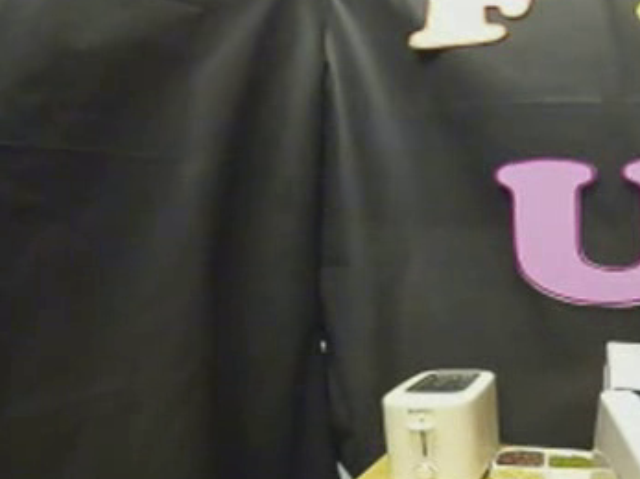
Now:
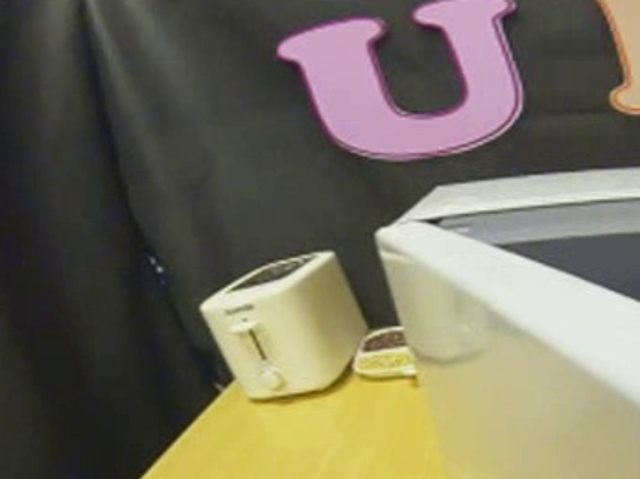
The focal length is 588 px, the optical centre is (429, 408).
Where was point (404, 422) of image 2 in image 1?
out of view
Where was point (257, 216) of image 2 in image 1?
[431, 324]
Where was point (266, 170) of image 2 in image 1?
[455, 284]
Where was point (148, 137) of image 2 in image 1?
[355, 226]
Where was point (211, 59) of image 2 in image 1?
[430, 159]
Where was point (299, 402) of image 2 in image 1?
out of view
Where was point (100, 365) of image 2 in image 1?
[263, 419]
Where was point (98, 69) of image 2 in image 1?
[323, 149]
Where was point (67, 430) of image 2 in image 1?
[221, 469]
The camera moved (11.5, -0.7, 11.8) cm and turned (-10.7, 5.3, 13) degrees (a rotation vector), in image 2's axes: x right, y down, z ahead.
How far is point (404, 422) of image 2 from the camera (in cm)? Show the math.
Same point in image 1: out of view, so can't triangulate
Depth by eye ~ 57.5 cm
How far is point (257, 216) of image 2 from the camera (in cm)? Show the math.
Same point in image 1: (431, 324)
Lens distortion: too large to triangulate
Depth by eye ~ 76.9 cm
